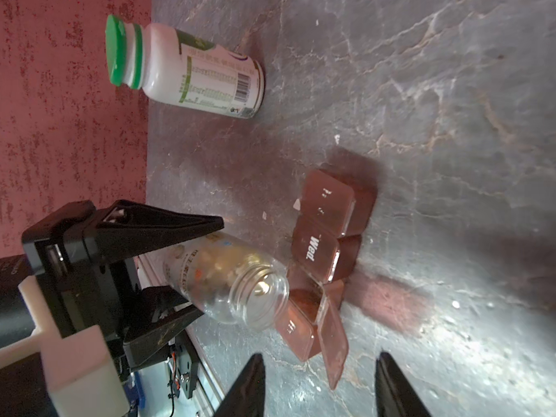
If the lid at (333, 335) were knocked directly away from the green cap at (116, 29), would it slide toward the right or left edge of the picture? right
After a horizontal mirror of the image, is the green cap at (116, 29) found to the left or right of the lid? right
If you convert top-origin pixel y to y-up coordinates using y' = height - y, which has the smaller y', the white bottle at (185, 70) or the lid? the lid
